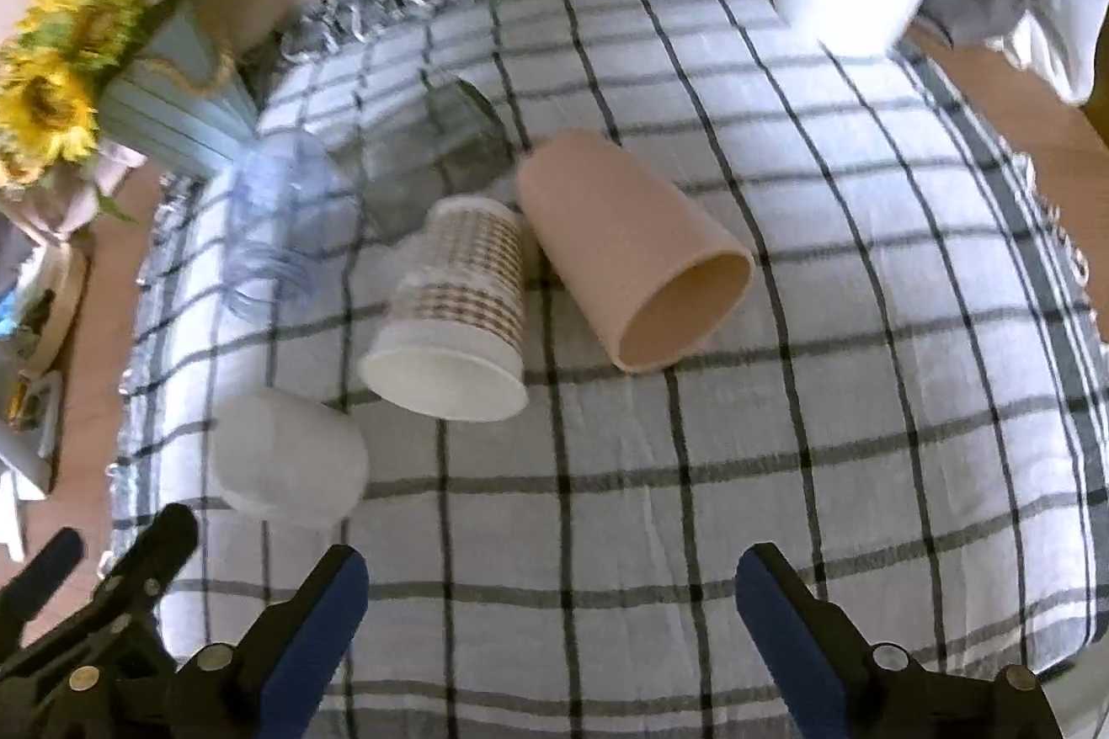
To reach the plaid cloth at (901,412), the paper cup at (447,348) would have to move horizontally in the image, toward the right.
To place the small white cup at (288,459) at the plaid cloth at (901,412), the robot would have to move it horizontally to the right in the image.
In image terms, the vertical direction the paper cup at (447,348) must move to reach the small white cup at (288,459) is down.
